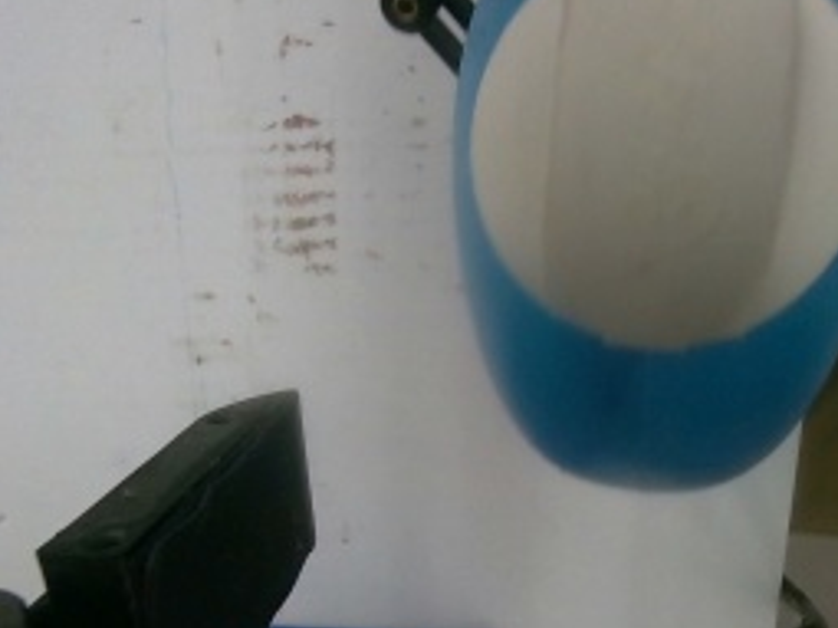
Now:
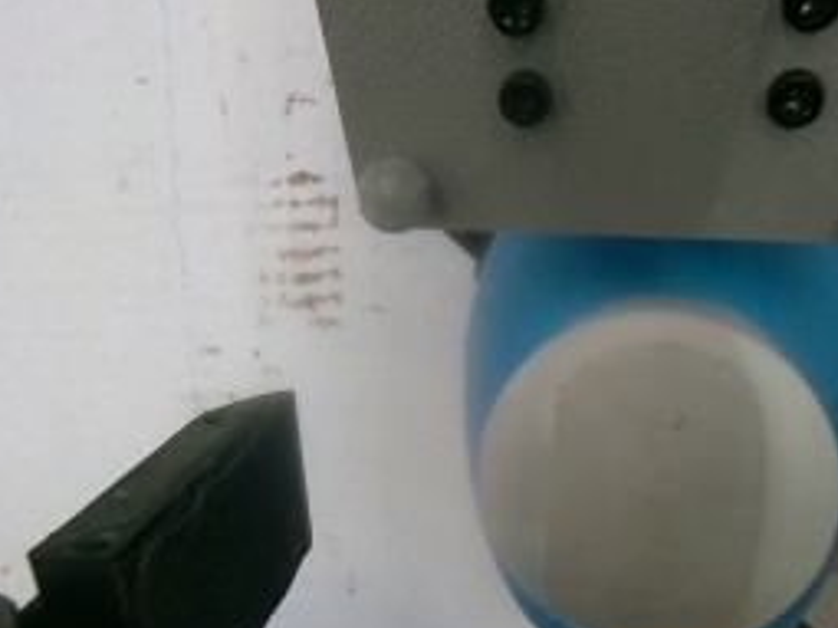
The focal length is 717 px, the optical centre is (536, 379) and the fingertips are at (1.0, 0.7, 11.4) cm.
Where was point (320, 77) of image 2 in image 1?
[316, 18]
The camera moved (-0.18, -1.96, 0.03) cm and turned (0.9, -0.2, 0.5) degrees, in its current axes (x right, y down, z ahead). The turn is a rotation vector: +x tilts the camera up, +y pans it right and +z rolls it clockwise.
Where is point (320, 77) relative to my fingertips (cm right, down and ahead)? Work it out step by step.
Match in image 1: (316, 18)
Lens distortion: small
Without the rotation = (316, 18) rotated by (-0.9, 0.2, -0.5) degrees = (317, 34)
Parallax in y = 34 − 77 = -43 px
Pixels from centre = 34 − 379 = -345 px
Depth = (focal length × move down − pixels from centre × move ahead) / parallax = (717 × (-1.96) − (-345) × 0.03) / (-43) = (-1405.32 − (-10.35)) / (-43) = -1394.97 / (-43) = 32.4 cm
Right of the camera ≈ -9.8 cm
Down from the camera ≈ -13.8 cm
From the fingertips = (right, down, depth) − fingertips = (-9.8, -13.8, 32.4) − (1.0, 0.7, 11.4) = (-10.8, -14.5, 21.0) cm
Between the fingers? no
